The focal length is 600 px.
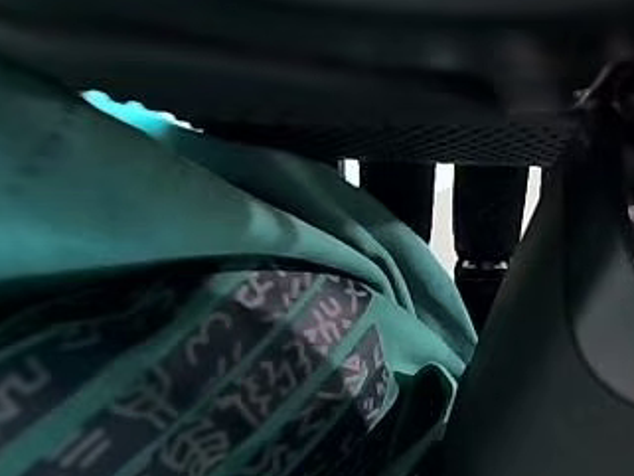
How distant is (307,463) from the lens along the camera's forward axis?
0.260 ft

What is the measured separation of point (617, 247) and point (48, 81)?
0.230 feet

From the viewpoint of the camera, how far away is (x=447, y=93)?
6.3cm

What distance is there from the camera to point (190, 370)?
0.273 ft

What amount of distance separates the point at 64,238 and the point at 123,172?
0.037 ft

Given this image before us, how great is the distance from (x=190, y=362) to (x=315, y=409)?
17 millimetres

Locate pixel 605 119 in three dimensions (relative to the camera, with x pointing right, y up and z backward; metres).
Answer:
(0.030, 0.013, -0.058)

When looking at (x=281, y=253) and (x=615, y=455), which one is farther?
(x=281, y=253)

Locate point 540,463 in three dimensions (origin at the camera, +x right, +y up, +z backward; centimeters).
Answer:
(2.5, -2.6, -6.3)

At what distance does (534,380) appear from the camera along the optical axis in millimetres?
61

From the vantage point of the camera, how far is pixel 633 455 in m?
0.057

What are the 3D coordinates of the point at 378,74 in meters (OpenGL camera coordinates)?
(0.006, 0.016, -0.061)

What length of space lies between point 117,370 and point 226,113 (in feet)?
0.117

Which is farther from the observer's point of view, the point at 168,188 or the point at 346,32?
the point at 168,188

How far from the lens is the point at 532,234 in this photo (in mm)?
65

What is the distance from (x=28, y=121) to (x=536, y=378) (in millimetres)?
67

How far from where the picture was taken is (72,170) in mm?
84

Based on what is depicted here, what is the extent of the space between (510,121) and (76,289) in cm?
6.8

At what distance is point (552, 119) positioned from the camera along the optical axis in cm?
10.1

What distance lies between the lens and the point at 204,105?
0.249 ft

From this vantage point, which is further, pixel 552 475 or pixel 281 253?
pixel 281 253
